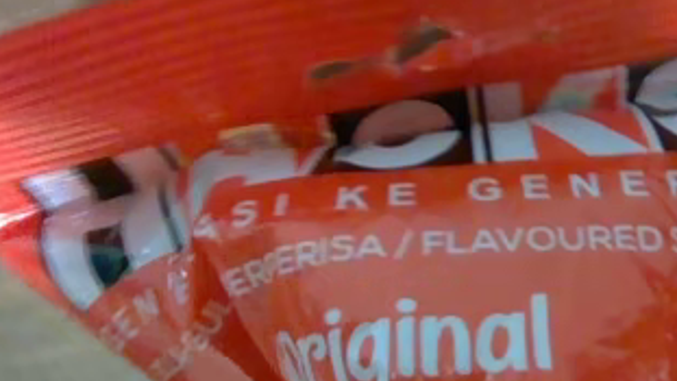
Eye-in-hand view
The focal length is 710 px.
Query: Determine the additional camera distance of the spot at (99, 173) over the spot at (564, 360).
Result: 0.041 m
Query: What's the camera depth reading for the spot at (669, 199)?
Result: 0.080 m
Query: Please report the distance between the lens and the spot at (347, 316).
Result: 0.081 m
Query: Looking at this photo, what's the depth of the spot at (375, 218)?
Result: 0.085 m
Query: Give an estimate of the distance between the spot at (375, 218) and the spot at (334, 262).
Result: 0.007 m
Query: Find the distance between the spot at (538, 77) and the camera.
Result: 0.100 m
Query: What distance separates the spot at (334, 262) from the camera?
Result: 0.084 m
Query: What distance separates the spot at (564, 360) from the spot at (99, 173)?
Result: 0.075 m
